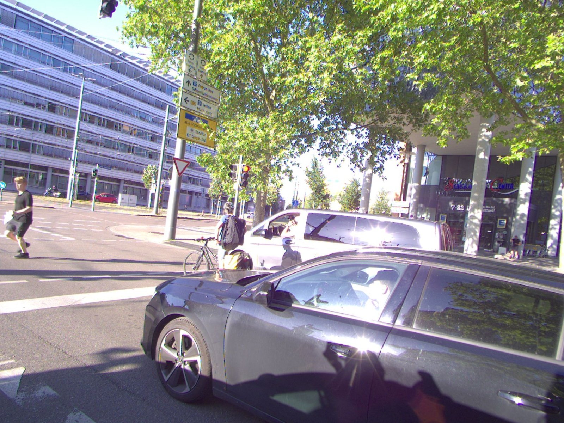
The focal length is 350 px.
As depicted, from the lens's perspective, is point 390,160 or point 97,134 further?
point 97,134

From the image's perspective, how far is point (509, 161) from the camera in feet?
37.0

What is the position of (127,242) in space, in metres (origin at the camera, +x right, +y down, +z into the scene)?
(-5.67, 1.10, 12.71)

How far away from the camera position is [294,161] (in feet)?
52.5

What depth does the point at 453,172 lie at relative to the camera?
39.5 metres

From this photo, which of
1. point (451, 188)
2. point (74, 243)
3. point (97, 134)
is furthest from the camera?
point (97, 134)

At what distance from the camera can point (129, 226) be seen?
65.0ft

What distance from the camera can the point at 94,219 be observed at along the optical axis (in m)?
21.0

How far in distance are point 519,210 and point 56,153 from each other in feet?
202

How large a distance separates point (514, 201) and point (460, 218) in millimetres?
8404

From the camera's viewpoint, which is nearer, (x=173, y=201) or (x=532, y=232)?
(x=532, y=232)

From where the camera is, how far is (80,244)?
35.6 ft

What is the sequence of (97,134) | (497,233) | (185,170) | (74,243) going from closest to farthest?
1. (74,243)
2. (185,170)
3. (497,233)
4. (97,134)

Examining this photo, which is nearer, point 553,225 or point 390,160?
point 390,160

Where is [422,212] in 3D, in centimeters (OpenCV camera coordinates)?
(1581, 7, 3904)

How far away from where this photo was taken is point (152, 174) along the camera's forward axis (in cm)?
4819

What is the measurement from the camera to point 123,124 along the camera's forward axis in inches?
2499

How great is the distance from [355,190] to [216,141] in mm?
33615

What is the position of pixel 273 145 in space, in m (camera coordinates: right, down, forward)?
(-0.42, -3.19, 17.52)

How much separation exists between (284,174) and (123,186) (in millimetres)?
57249

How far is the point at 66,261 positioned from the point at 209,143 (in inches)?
352

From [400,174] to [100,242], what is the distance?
34.2 meters

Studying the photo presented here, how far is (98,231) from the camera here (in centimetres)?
1522
